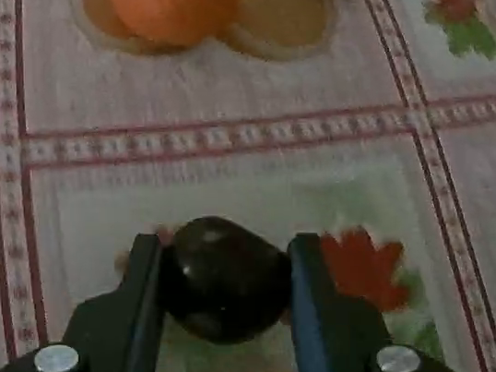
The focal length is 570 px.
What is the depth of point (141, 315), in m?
0.092
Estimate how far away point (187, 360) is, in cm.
12.0
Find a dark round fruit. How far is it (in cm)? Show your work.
Pixel: (224, 282)
Edge pixels: (199, 336), (250, 232)
Size in the image = sqrt((250 - 199)^2 + (336 - 232)^2) = 116 px
Actual size ≈ 2.4 cm
Distance from the camera = focal length * actual size / size in the image = 570 * 2.4 / 116 = 11.8 cm
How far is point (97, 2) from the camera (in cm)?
15.8
